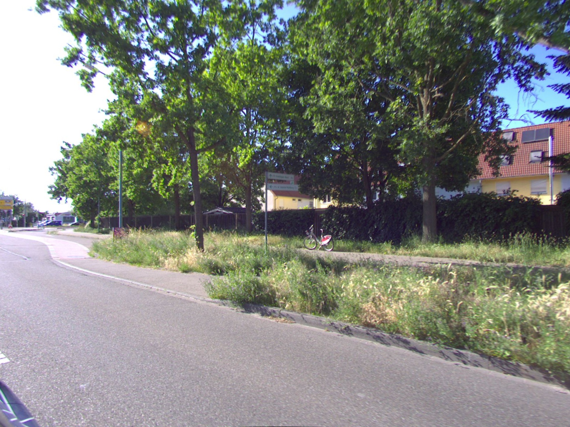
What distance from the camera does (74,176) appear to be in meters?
40.0

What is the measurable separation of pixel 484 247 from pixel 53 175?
171 feet

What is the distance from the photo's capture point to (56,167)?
4568cm

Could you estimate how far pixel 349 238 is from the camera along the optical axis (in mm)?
21123

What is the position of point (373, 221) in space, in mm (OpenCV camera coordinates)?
(5096, 443, 20472)

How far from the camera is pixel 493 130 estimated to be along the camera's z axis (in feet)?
49.1

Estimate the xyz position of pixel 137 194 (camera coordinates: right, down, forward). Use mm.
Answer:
(-13447, -1673, 32159)

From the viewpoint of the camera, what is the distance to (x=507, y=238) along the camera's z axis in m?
16.1

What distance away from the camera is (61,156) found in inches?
1890

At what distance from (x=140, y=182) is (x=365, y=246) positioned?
21.1 m

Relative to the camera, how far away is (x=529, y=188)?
32.7 metres

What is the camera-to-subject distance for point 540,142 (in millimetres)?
34866

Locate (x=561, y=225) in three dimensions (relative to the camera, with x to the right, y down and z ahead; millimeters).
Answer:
(11741, 482, 15244)

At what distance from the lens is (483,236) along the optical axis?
16.6 meters

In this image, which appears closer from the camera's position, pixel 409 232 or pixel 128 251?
pixel 128 251

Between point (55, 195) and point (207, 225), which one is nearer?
point (207, 225)

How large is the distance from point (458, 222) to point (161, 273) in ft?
46.0

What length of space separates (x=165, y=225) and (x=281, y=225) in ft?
60.0

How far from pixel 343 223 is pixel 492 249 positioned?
9802 millimetres

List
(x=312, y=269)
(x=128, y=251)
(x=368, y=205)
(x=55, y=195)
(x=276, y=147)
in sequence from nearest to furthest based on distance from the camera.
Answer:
(x=312, y=269) → (x=128, y=251) → (x=276, y=147) → (x=368, y=205) → (x=55, y=195)

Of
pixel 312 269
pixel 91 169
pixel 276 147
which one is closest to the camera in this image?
pixel 312 269

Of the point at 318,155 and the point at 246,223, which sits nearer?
the point at 318,155

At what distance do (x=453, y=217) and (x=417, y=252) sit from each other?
16.3ft
